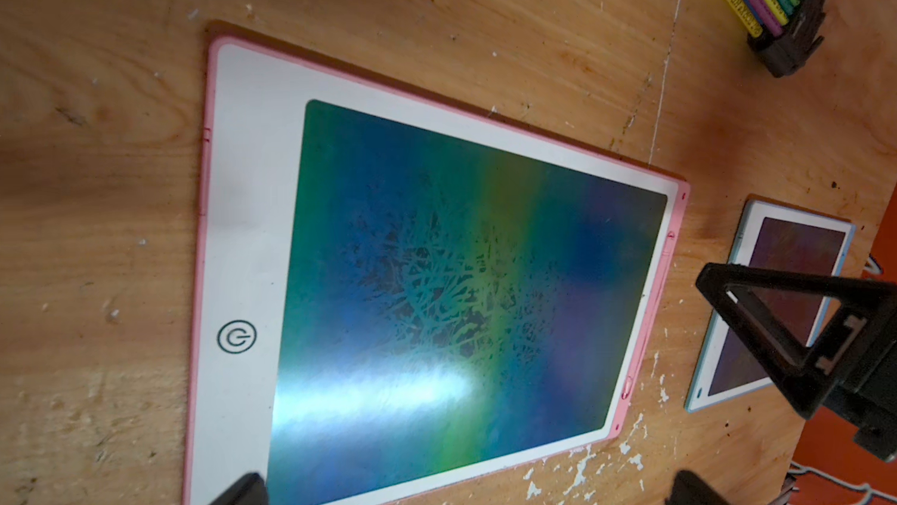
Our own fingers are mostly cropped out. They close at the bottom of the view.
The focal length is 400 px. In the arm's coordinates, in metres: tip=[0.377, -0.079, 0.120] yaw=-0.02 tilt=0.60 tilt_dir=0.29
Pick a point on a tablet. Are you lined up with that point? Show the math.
Tablet: at (435, 260)
Spot straight below the gripper: (343, 333)
Gap right in the image: about 0.046 m
Gap up in the image: about 0.024 m
Image right, in the arm's axes = (cos(yaw), sin(yaw)) = (cos(-0.02), sin(-0.02)) = (1.000, -0.020)
Image up, in the arm's axes = (-sin(yaw), cos(yaw)) = (0.020, 1.000)
Move = gap right * image right + gap up * image up = 0.046 * (1.000, -0.020) + 0.024 * (0.020, 1.000) = (0.046, 0.023) m
Target = tip + move = (0.377, -0.079) + (0.046, 0.023) = (0.423, -0.056) m
Length of the move = sqrt(0.046^2 + 0.023^2) = 0.051 m
Lined up (within 0.02 m)? 0.051 >= 0.02, so no
